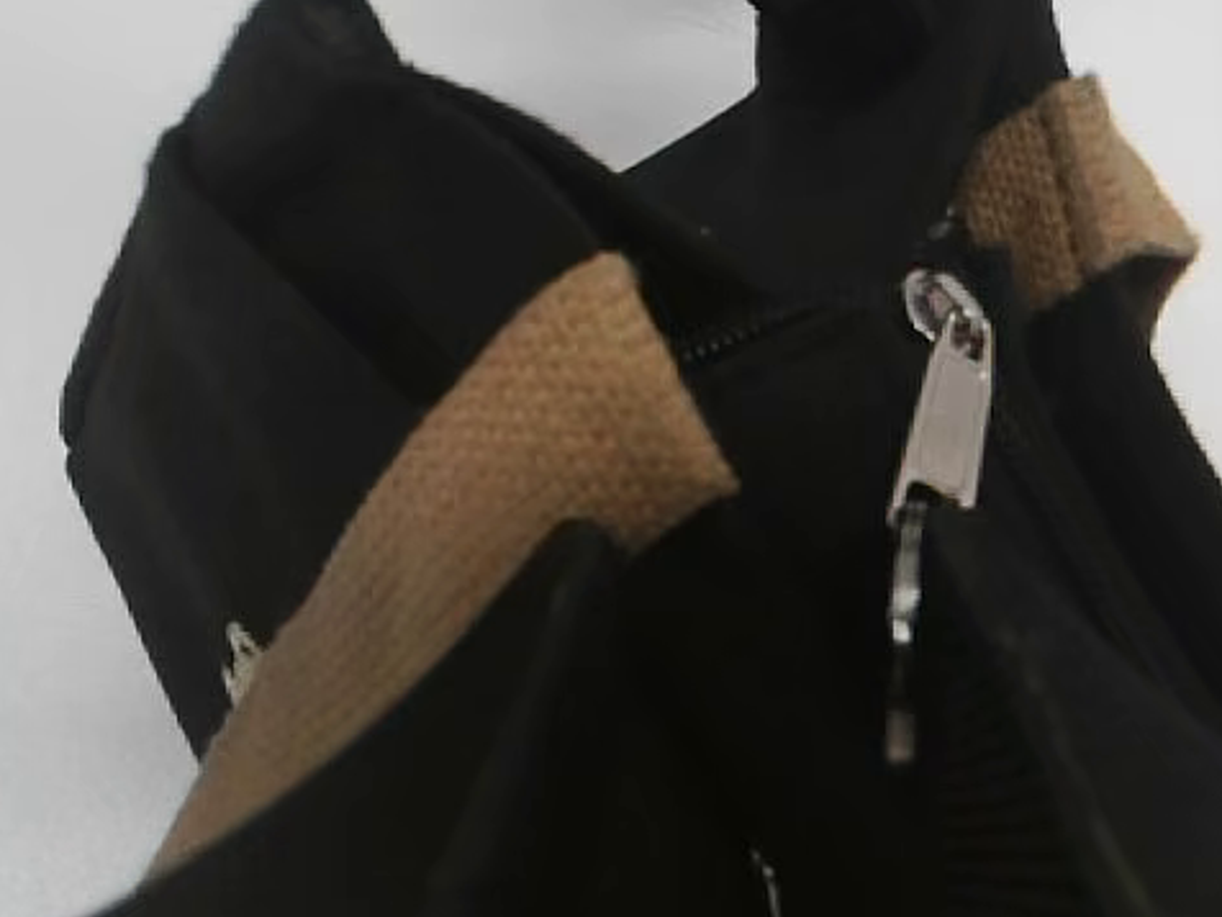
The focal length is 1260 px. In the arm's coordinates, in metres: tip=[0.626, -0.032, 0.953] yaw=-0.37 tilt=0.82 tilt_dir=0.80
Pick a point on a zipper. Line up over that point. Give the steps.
Zipper: at (809, 317)
Spot straight below the gripper: (776, 624)
Offset right in the image ≈ -0.001 m
Offset up in the image ≈ 0.027 m
Image right, in the arm's axes = (cos(yaw), sin(yaw)) = (cos(-0.37), sin(-0.37)) = (0.932, -0.362)
Image up, in the arm's axes = (-sin(yaw), cos(yaw)) = (0.362, 0.932)
Move = offset right × image right + offset up × image up = -0.001 × (0.932, -0.362) + 0.027 × (0.362, 0.932) = (0.009, 0.026) m
New position = tip + move = (0.626, -0.032) + (0.009, 0.026) = (0.635, -0.006) m
Length of the move = √(0.009² + 0.026²) = 0.028 m
Lined up before moving (within 0.02 m)? 0.028 ≥ 0.02, so no
